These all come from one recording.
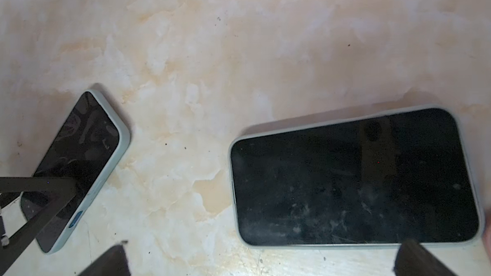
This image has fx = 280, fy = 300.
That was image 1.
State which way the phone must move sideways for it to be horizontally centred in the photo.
left
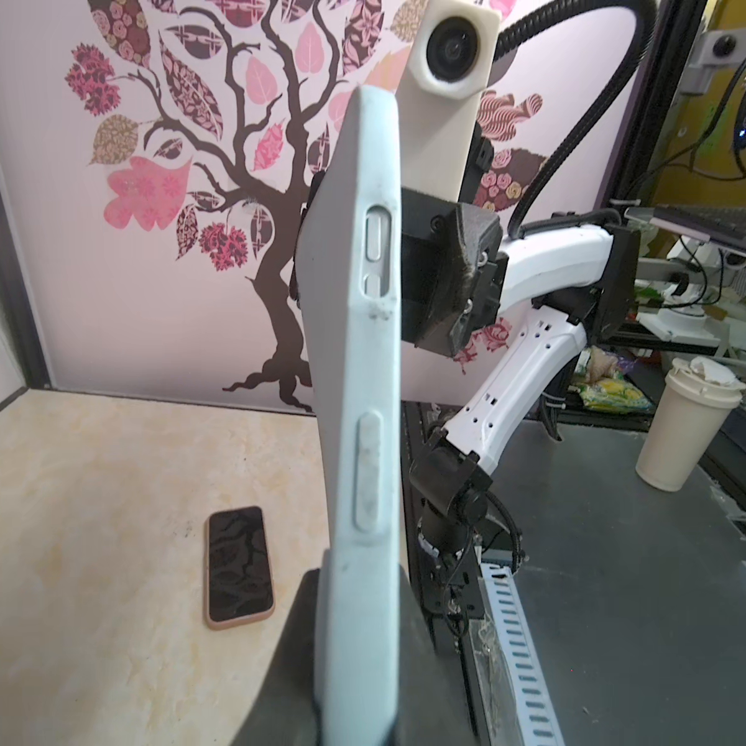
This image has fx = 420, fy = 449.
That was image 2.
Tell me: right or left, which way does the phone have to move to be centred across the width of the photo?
right
